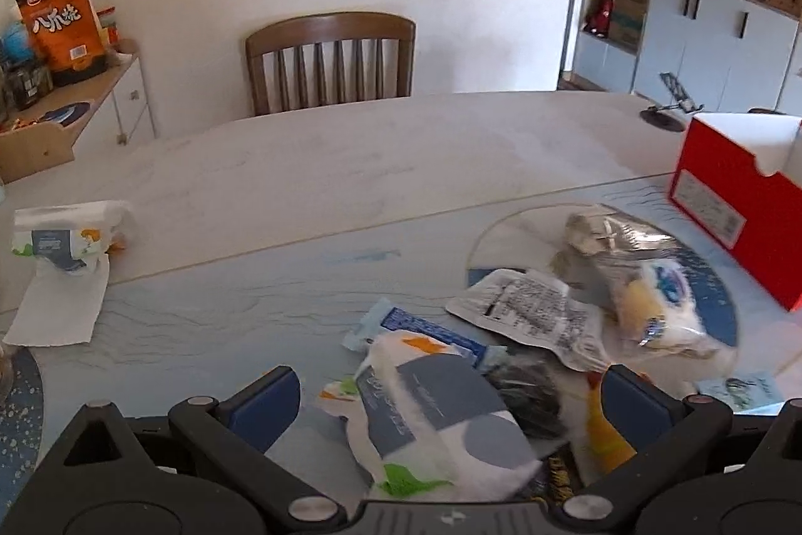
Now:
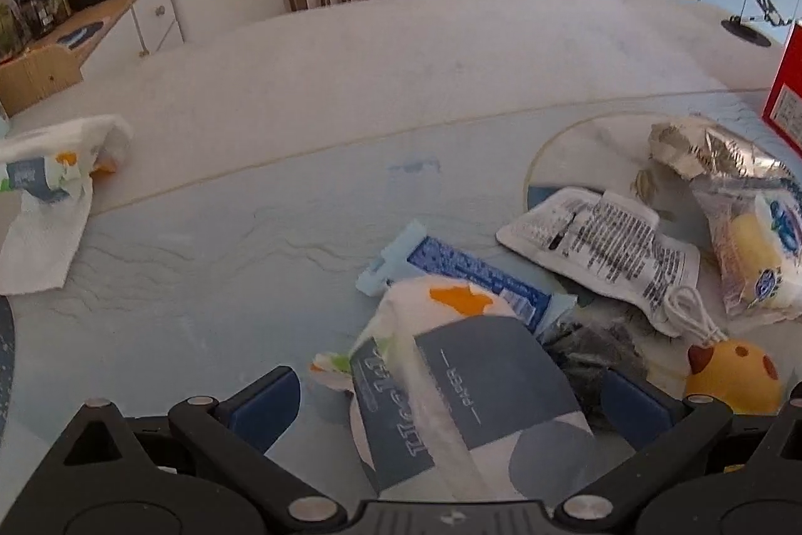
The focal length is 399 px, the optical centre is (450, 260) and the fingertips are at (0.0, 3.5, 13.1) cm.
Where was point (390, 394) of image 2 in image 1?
[384, 399]
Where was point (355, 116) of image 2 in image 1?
[328, 213]
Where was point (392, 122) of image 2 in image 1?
[358, 219]
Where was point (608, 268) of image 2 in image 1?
[530, 326]
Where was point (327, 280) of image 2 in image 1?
[318, 340]
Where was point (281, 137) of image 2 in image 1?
[268, 229]
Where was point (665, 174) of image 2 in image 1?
[576, 254]
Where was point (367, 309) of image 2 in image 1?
[352, 359]
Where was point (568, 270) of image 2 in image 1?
[499, 329]
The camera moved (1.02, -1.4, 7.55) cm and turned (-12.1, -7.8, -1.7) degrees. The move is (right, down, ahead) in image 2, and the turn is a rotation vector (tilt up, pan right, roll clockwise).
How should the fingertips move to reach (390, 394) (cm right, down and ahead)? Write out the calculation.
Match in image 1: (384, 399)
Lens distortion: small
Corrected for the turn = (384, 399) rotated by (12.1, 7.8, 1.7) degrees = (438, 307)
Parallax in y = 307 − 394 = -87 px
Pixels from centre = 307 − 260 = 47 px
Depth = (focal length × move down − pixels from centre × move ahead) ÷ parallax = (399 × (-1.4) − 47 × 7.55) ÷ (-87) = (-558.6 − 354.85) ÷ (-87) = -913.45 ÷ (-87) = 10.5 cm
Right of the camera ≈ -1.7 cm
Down from the camera ≈ 3.7 cm
Offset = (right, down, depth) − fingertips = (-1.7, 3.7, 10.5) − (0.0, 3.5, 13.1) = (-1.7, 0.2, -2.6) cm
Between the fingers? maybe
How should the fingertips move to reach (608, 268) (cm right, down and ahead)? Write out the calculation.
Match in image 1: (530, 326)
Lens distortion: too large to triangulate
Depth ≈ 20.6 cm
Right of the camera ≈ 8.7 cm
Down from the camera ≈ 0.4 cm
Offset = (right, down, depth) − fingertips = (8.7, 0.4, 20.6) − (0.0, 3.5, 13.1) = (8.7, -3.1, 7.5) cm
Between the fingers? no
